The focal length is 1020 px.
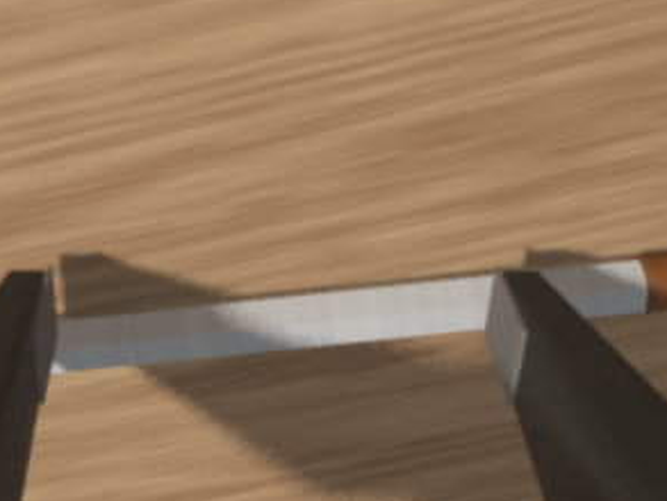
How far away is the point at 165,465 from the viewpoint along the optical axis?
182 millimetres

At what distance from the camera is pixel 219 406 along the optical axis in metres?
0.18

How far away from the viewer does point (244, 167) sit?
0.494ft

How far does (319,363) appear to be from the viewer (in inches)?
6.84

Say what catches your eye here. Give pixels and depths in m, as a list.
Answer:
- pencil (338, 315): 0.158 m

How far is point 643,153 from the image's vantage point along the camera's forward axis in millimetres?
159

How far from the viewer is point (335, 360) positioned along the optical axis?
174 mm
